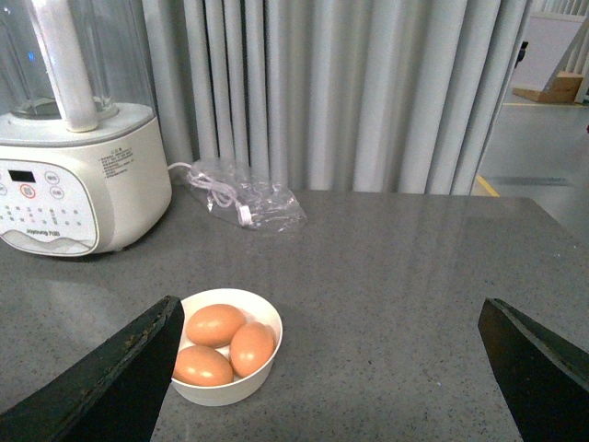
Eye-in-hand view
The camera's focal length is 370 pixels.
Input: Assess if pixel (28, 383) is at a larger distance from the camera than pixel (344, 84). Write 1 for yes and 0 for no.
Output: 0
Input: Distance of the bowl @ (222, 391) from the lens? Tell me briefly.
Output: Roughly 30 centimetres.
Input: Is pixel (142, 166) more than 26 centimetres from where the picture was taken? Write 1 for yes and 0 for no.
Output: 1
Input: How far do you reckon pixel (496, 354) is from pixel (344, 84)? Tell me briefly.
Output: Around 63 centimetres.
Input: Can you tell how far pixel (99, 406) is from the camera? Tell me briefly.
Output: Roughly 6 centimetres from the viewpoint.
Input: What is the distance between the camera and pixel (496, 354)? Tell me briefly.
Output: Maybe 9 centimetres.
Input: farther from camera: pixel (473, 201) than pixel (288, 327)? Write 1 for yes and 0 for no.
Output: 1
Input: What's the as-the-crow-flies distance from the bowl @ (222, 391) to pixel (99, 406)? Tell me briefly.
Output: Best guess: 26 centimetres.
